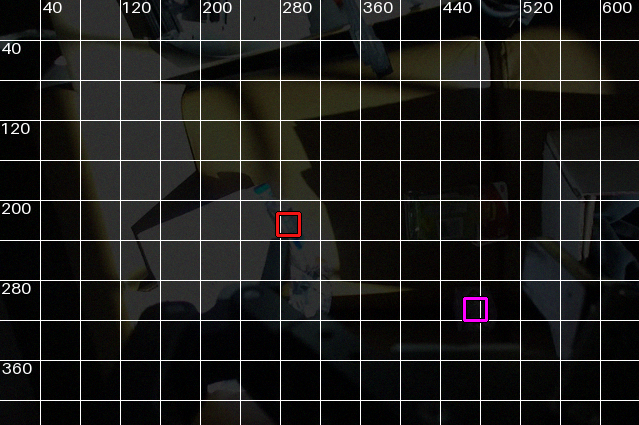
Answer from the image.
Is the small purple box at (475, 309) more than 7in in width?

no

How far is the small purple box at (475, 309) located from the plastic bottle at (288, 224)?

14.8in

